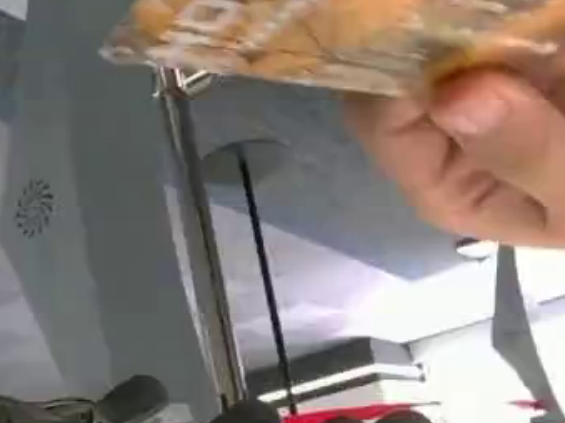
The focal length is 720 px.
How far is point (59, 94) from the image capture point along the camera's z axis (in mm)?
1106

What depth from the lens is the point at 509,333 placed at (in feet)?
11.12

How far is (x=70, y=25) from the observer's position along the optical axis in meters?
1.17

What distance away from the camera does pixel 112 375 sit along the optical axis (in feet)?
3.05

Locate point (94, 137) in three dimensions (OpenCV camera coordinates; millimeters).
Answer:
(-292, -114, 1105)

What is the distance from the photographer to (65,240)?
1.03 metres

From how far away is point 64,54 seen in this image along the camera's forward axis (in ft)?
3.71

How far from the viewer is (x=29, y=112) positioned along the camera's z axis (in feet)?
3.74

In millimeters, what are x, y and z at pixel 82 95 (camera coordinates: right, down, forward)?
(-315, -181, 1126)

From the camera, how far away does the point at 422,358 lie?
5.88 metres

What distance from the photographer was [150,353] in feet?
3.26

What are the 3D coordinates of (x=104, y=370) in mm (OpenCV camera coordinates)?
(-240, 214, 940)
